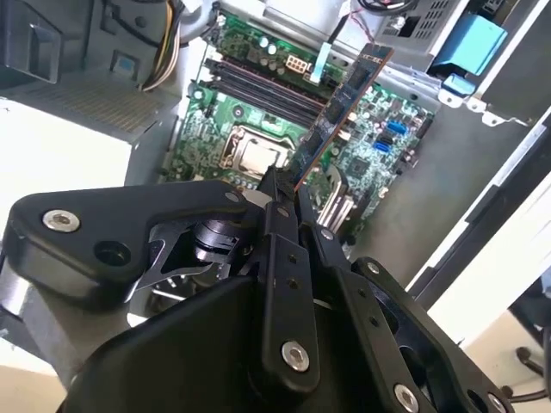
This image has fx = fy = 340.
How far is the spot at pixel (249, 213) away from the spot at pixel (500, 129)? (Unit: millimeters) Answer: About 250 millimetres
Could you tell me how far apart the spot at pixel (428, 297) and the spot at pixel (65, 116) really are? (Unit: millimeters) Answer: About 298 millimetres
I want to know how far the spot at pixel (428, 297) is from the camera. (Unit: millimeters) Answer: About 276 millimetres
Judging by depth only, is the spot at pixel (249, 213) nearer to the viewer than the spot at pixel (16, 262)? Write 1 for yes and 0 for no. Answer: 0
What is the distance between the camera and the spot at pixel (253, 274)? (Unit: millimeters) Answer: About 93 millimetres
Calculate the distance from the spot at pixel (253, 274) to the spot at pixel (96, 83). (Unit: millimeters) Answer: About 288 millimetres
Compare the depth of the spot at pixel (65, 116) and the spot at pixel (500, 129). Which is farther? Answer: The spot at pixel (500, 129)
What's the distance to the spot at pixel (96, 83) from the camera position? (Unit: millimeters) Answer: About 301 millimetres
